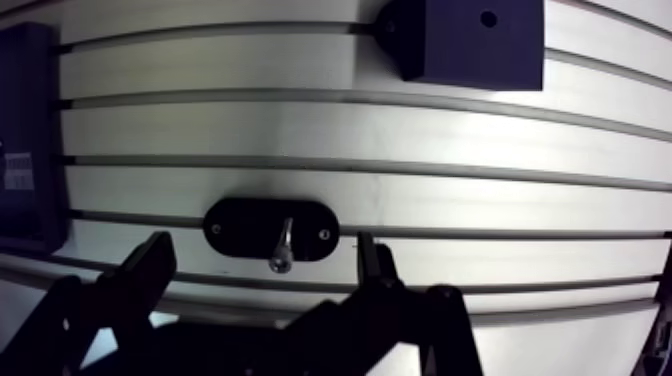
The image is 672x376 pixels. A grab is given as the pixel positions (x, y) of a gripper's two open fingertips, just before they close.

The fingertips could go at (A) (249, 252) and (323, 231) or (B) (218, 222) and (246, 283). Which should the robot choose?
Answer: A

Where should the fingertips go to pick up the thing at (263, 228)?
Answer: [[223, 192], [303, 280]]

